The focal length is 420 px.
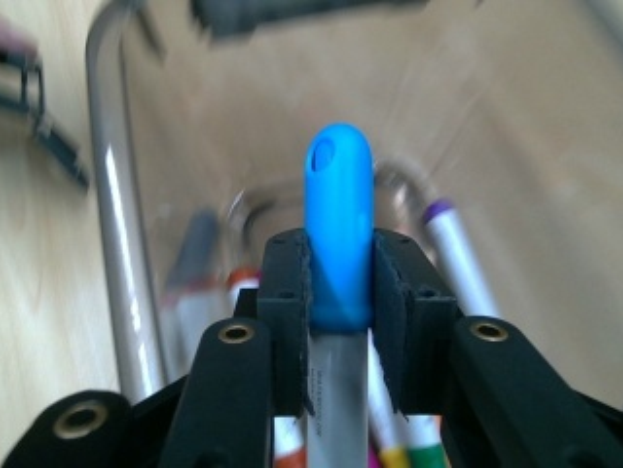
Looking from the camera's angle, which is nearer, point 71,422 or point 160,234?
point 71,422

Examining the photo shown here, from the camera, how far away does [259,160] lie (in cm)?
25.8

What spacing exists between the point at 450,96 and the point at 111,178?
23.7 cm

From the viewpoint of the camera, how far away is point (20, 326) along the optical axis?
215 mm

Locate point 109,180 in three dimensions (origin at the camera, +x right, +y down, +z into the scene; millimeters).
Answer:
(-51, -14, 107)

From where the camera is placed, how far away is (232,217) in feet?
0.798

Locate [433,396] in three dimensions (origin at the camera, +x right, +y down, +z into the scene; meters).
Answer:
(0.021, 0.028, 0.073)

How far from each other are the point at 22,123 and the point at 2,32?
7.4 cm

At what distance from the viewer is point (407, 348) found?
0.235 feet

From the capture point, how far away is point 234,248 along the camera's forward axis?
0.236 m

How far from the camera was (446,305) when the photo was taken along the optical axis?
0.070 meters

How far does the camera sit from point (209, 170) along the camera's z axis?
0.833 ft

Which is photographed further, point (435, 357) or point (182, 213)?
point (182, 213)

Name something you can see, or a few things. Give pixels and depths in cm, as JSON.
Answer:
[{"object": "light-blue-capped marker", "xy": [337, 225], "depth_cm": 9.8}]

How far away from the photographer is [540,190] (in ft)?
0.845

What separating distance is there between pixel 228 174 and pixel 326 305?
6.91 inches

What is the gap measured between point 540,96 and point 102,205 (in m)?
0.285

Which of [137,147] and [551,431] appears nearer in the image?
[551,431]
